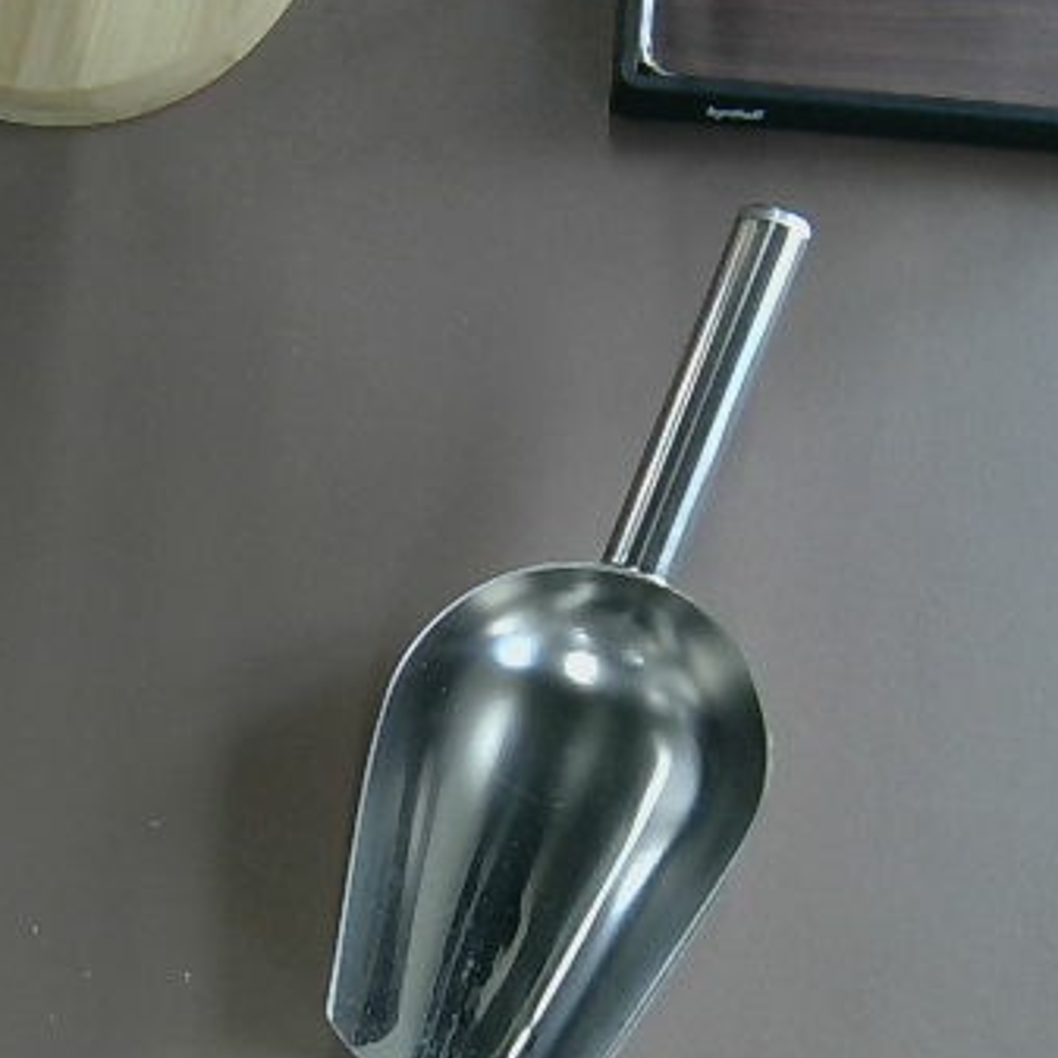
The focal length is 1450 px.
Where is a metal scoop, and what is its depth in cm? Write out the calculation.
Pixel: (563, 770)
Edge pixels: (479, 589), (765, 733)
Apparent size = sqrt((765 - 479)**2 + (733 - 589)**2) = 320 px
Real size ~ 7.8 cm
Depth = focal length * real size / apparent size = 1450 * 7.8 / 320 = 35.3 cm
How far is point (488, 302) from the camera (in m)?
0.40
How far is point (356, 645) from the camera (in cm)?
39.8
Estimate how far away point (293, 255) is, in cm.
40.5
